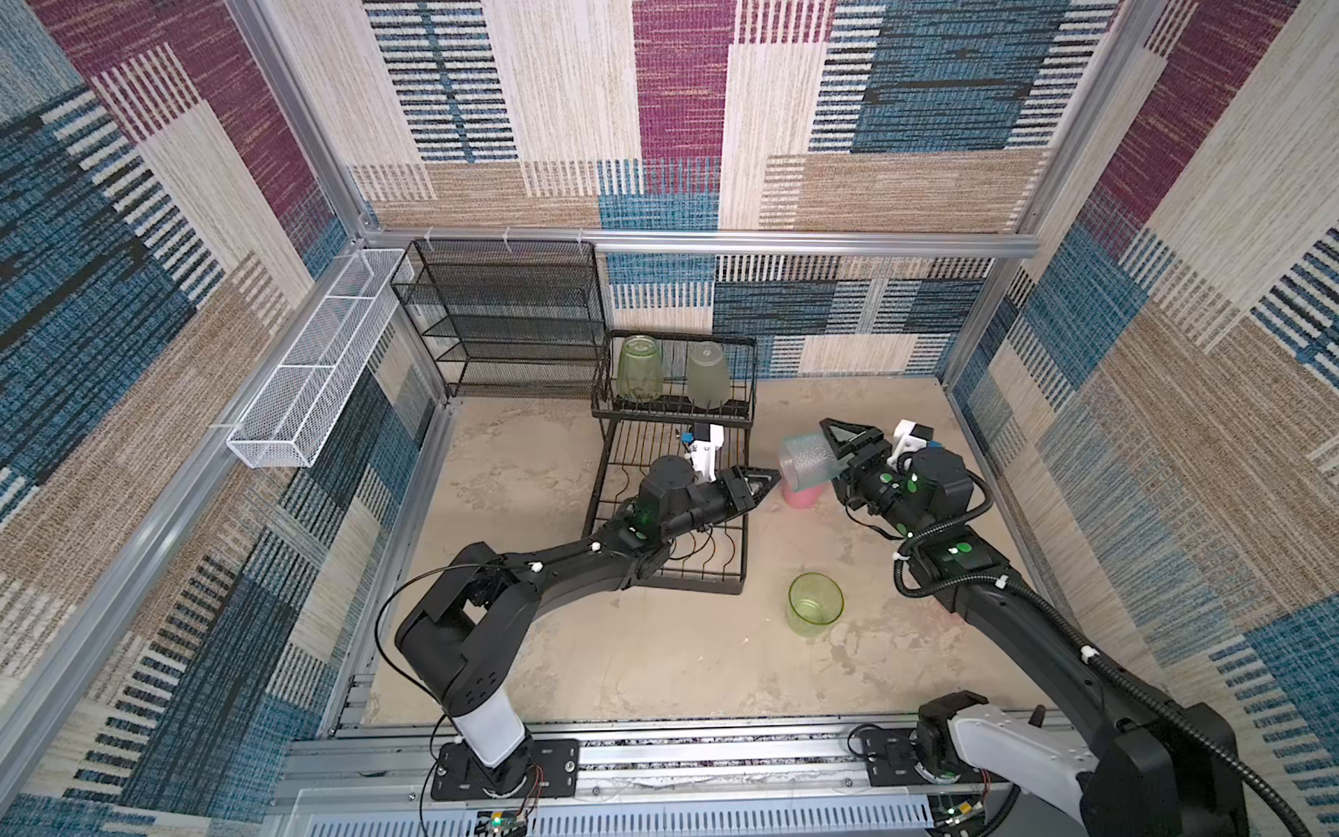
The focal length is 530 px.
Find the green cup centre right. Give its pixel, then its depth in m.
(816, 601), 0.895 m
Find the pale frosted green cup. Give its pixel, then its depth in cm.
(708, 360), 85.6 cm
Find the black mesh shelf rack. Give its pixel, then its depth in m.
(502, 317), 1.128 m
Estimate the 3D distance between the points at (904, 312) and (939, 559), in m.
0.716
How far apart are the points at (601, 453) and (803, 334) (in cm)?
53.1
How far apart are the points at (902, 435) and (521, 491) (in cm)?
71.3
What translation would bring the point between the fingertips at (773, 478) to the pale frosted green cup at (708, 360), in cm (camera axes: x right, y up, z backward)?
-9.4, 18.5, -5.2
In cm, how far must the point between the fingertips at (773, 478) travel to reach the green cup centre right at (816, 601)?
25.1
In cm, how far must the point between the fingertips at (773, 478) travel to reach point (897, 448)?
18.1
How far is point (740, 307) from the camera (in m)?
1.129
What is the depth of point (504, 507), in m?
1.031
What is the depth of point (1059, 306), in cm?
91.3
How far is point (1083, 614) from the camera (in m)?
0.881
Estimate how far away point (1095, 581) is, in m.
0.850
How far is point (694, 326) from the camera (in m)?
1.164
